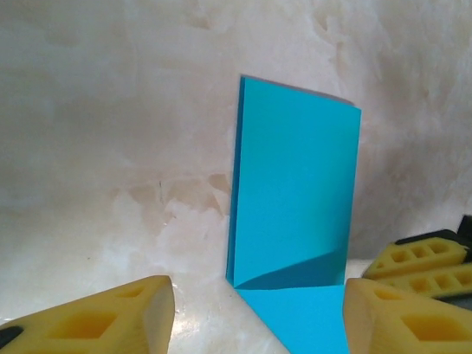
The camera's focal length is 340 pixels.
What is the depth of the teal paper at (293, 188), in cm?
19.4
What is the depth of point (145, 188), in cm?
13.4
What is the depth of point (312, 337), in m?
0.208
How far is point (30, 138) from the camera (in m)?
0.108
